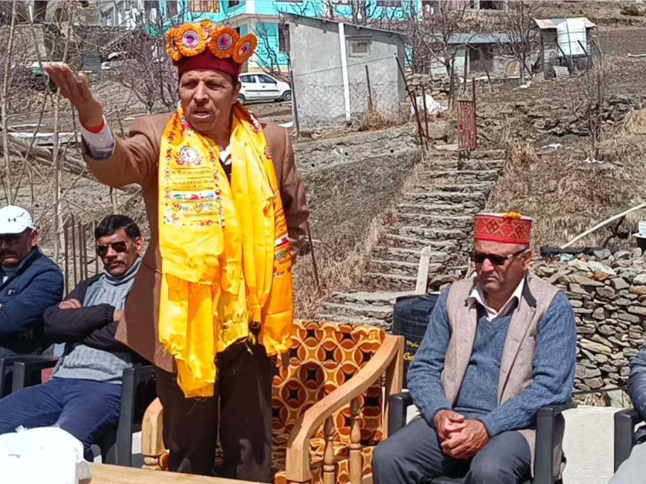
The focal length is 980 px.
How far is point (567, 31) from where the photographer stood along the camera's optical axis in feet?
82.3

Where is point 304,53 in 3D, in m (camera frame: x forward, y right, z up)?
(19.93, -0.37, 3.83)

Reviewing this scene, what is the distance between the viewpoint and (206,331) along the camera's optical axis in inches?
120

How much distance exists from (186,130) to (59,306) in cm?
137

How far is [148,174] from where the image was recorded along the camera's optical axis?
122 inches

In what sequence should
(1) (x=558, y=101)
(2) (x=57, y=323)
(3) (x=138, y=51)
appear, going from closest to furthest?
(2) (x=57, y=323)
(1) (x=558, y=101)
(3) (x=138, y=51)

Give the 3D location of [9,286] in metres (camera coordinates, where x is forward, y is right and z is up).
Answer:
(4.43, -1.41, -0.20)

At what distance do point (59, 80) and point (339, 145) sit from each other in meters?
13.7

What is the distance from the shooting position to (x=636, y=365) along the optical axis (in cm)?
334

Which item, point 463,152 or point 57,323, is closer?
point 57,323

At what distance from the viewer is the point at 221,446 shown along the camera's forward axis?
11.2 ft

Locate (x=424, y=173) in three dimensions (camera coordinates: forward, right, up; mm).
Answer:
(15365, 1596, 1069)

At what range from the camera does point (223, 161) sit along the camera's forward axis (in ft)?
10.3

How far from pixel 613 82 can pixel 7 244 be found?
1664cm

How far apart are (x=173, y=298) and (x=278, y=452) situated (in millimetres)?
1151

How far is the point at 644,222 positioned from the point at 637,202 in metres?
0.73

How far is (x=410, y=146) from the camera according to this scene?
52.3 ft

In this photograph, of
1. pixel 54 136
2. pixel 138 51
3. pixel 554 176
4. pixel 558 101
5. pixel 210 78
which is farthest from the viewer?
pixel 138 51

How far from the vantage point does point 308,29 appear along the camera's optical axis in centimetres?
1984

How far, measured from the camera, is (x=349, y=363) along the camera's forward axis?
3940mm

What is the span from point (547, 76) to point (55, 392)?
864 inches

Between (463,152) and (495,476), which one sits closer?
(495,476)

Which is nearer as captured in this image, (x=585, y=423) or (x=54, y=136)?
(x=585, y=423)
